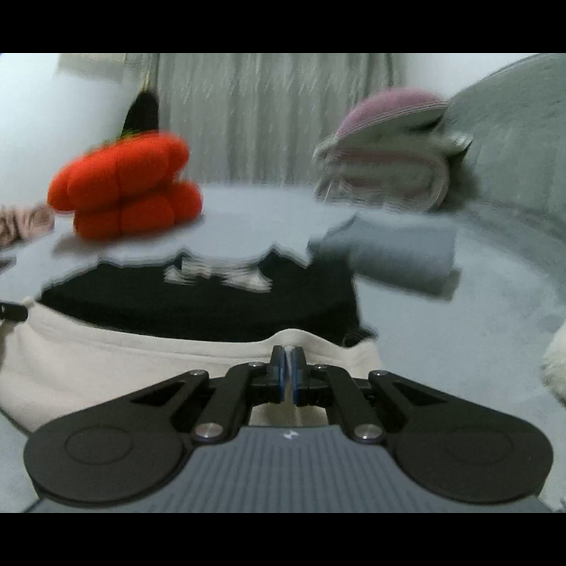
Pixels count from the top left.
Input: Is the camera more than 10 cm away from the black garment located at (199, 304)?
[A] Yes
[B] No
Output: A
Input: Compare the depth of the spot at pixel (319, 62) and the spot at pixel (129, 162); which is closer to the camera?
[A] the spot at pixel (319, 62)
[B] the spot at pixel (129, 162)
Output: B
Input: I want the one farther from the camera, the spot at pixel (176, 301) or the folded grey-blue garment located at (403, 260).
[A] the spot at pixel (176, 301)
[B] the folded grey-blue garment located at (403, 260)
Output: B
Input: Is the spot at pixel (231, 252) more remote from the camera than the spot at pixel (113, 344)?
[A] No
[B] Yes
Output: B
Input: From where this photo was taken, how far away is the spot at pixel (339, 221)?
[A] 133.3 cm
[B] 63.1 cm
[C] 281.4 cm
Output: B
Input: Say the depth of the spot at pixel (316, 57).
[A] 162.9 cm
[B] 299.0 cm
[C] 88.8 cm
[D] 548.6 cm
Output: A
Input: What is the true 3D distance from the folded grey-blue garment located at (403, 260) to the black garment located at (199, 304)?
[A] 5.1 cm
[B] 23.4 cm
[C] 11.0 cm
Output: B
